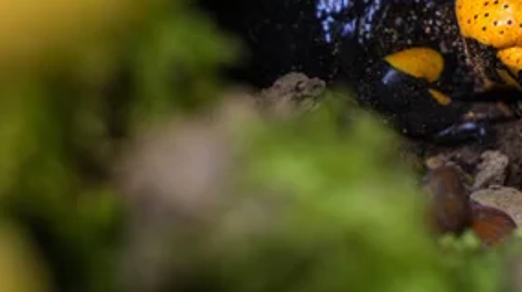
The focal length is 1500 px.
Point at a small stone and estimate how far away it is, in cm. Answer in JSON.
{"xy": [291, 94], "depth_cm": 23.1}
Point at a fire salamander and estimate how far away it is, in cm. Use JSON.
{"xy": [449, 24], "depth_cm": 28.1}
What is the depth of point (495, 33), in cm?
26.2
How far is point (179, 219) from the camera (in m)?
0.116
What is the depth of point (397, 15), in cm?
28.4
